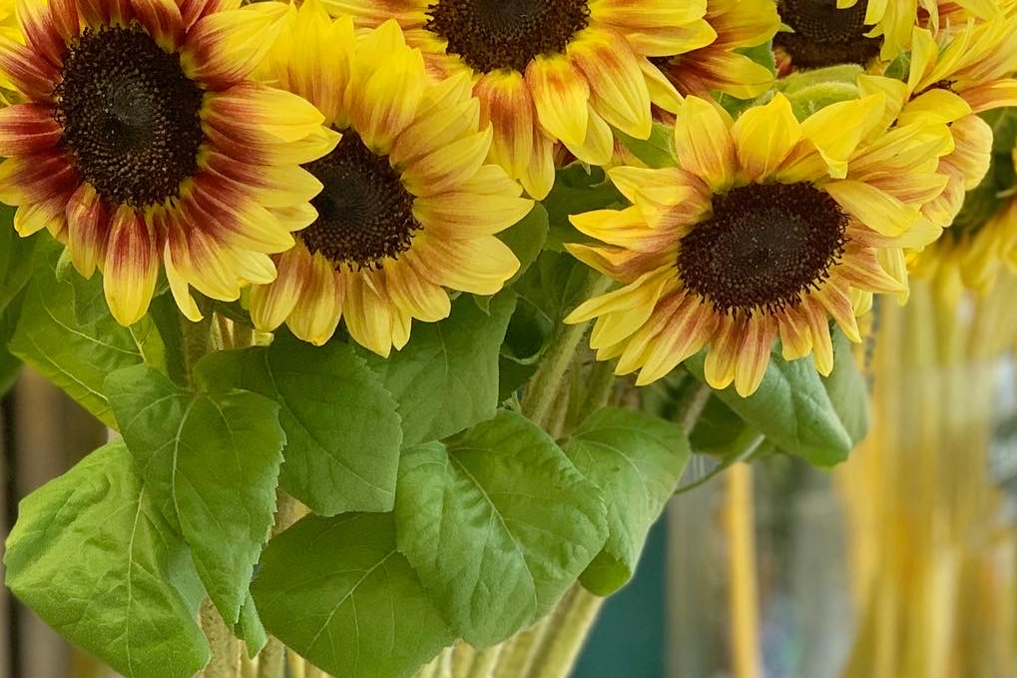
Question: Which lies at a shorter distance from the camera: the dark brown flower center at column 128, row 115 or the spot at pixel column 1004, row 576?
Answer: The dark brown flower center at column 128, row 115

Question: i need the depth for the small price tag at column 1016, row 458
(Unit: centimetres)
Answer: 132.3 cm

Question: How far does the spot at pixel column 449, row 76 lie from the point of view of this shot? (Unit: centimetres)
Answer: 78.6 cm

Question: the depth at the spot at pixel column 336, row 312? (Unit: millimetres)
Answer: 786 mm

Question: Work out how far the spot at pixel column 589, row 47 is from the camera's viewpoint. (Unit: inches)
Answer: 31.3 in

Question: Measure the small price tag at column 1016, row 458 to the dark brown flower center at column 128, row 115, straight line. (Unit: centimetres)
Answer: 65.9 cm

